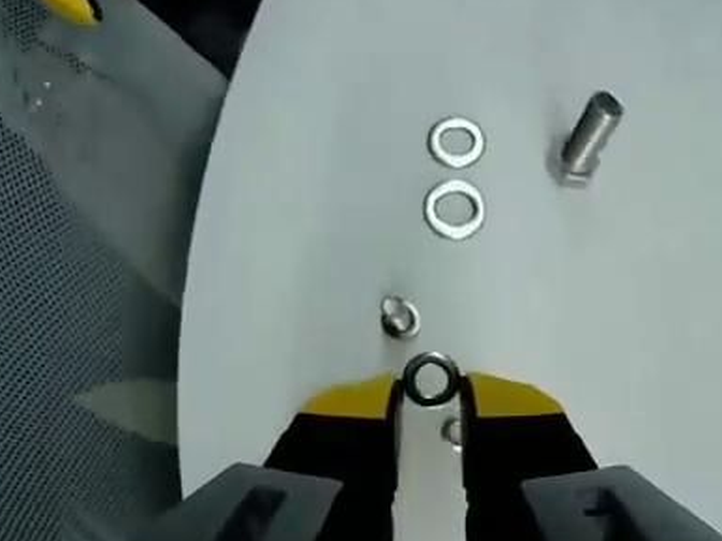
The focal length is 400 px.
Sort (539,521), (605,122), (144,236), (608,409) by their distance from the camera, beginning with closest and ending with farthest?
(539,521), (605,122), (608,409), (144,236)

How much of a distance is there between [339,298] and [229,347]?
0.073 meters

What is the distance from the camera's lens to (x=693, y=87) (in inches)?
8.39

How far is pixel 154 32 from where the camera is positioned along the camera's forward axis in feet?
0.704

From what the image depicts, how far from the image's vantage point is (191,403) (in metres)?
0.218

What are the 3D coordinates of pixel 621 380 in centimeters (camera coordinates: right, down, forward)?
(14.2, 7.0, 18.3)

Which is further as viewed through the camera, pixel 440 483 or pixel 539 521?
pixel 440 483

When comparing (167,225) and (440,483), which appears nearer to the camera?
(440,483)

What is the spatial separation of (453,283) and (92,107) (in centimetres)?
24.9

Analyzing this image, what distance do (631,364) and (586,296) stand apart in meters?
0.050

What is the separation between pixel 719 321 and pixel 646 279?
67 millimetres

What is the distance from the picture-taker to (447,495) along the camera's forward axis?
186mm

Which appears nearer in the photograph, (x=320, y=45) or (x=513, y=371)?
(x=513, y=371)

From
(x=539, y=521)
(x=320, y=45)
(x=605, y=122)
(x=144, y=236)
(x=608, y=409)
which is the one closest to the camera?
(x=539, y=521)

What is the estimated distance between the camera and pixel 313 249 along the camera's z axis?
0.230 m

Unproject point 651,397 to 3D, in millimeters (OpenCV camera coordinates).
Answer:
(162, 83, 176)

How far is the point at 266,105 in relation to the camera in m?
0.263

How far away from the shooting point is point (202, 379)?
221 mm

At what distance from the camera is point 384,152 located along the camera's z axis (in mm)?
238

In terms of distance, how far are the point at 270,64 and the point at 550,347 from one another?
279 millimetres

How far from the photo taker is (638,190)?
8.08 inches

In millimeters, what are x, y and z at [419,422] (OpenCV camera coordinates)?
(28, 81, 198)

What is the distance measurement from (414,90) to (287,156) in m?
0.097
